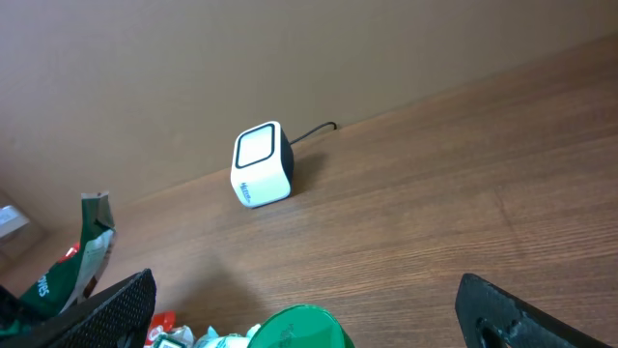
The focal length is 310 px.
[request] If a depth map placed the package @ <63, 288> at the distance where the green lid @ <303, 327> really is, would the mapped distance for the package @ <63, 288> be too low or too high?
[reply] too low
[request] If the photo were rotated a quarter turn clockwise, would the package @ <63, 288> end up nearer the bottom or top?
[reply] top
[request] Suppose the image is mirrored so that its top and bottom trade places. Is the package @ <63, 288> then on the left or right side?
[reply] left
